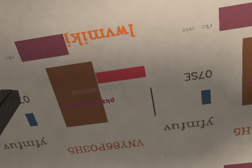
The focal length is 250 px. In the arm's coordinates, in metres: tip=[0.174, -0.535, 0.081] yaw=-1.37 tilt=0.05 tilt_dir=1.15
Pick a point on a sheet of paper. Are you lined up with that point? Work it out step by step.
Sheet of paper: at (138, 54)
Going straight down, the gripper lands at: (149, 85)
Offset right in the image ≈ -0.005 m
Offset up in the image ≈ 0.013 m
Image right, in the arm's axes = (cos(yaw), sin(yaw)) = (cos(-1.37), sin(-1.37)) = (0.199, -0.980)
Image up, in the arm's axes = (-sin(yaw), cos(yaw)) = (0.980, 0.199)
Move = offset right × image right + offset up × image up = -0.005 × (0.199, -0.980) + 0.013 × (0.980, 0.199) = (0.012, 0.007) m
Goal = tip + move = (0.174, -0.535) + (0.012, 0.007) = (0.186, -0.528) m
Length of the move = √(0.012² + 0.007²) = 0.014 m
Lined up (within 0.02 m)? 0.014 < 0.02, so yes
